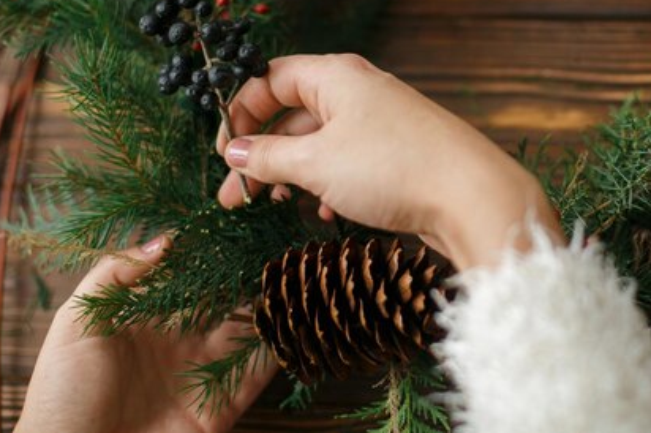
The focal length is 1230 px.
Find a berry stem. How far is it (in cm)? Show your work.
Location: (226, 124)
Edge pixels: (203, 41), (248, 203)
Size in the image = sqrt((248 - 203)**2 + (203 - 41)**2) = 168 px
Actual size ~ 7.6 cm
Depth = focal length * actual size / size in the image = 1230 * 7.6 / 168 = 55.6 cm
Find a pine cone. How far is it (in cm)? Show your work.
Location: (346, 307)
Edge pixels: (255, 320), (441, 289)
Size in the image = sqrt((441 - 255)**2 + (320 - 289)**2) = 189 px
Actual size ~ 8.4 cm
Depth = focal length * actual size / size in the image = 1230 * 8.4 / 189 = 54.7 cm
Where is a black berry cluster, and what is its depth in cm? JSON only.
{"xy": [201, 30], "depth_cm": 56.0}
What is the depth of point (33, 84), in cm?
72.2
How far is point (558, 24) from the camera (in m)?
0.727
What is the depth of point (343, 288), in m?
0.545
